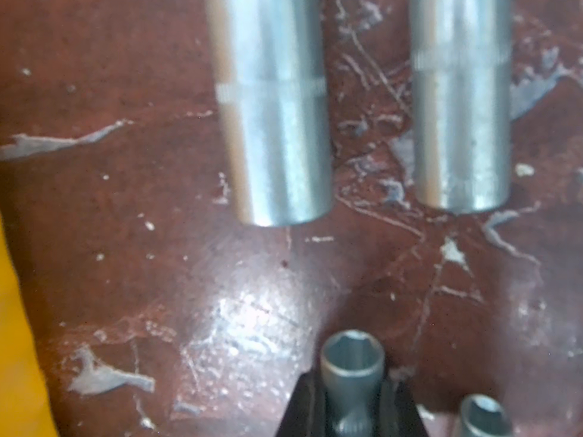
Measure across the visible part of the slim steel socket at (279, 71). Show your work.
True span ≈ 1.9 cm
Edges: (216, 79), (323, 66)
Span in pixels = √((323 − 216)² + (79 − 66)²) = 108 px
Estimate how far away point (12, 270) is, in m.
0.10
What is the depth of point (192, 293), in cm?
10.0
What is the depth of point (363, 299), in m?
0.09
